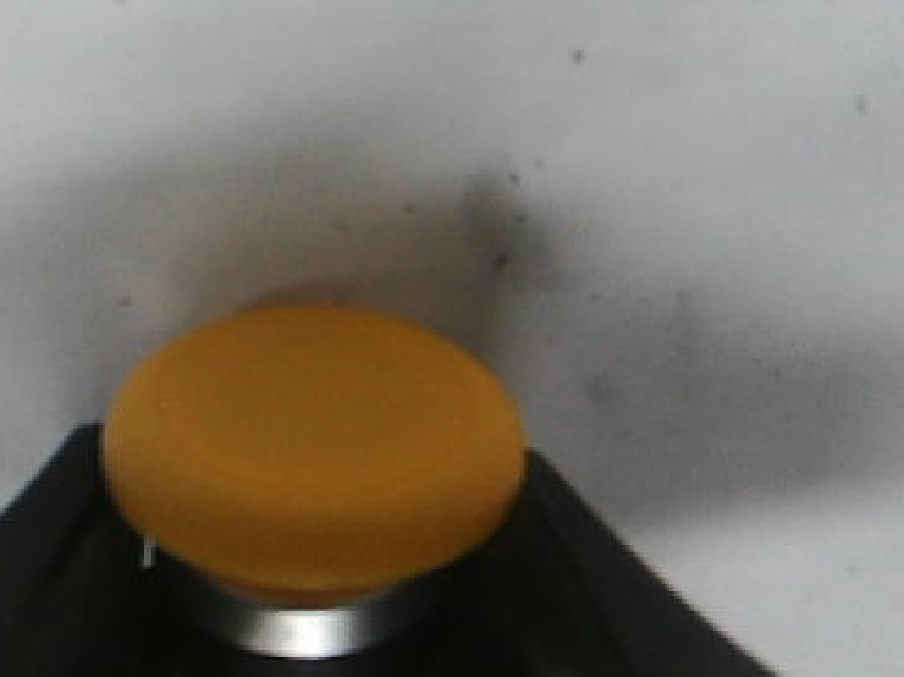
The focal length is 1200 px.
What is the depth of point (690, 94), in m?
0.119
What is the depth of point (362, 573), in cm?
9.6
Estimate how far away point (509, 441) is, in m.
0.108
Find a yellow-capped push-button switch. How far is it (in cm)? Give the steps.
Position in the image: (313, 455)
Edges: (103, 454), (524, 454)
Size in the image = 524 - 103 = 421 px
Real size ≈ 3.7 cm
Distance from the camera = focal length * real size / size in the image = 1200 * 3.7 / 421 = 10.5 cm
